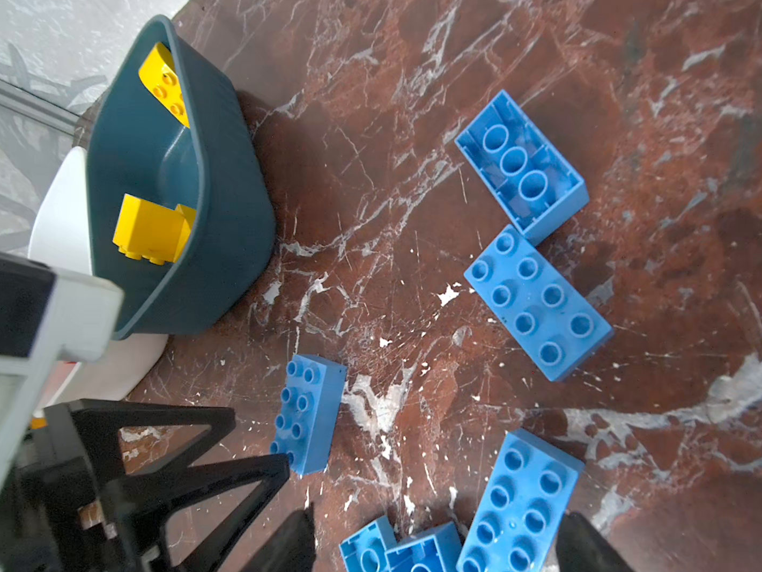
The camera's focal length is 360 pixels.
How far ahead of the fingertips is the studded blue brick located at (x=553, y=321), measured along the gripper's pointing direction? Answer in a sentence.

The along-axis distance from the fingertips to the studded blue brick located at (x=553, y=321) works out to 0.075 metres.

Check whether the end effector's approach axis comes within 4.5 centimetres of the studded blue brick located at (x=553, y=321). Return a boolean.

false

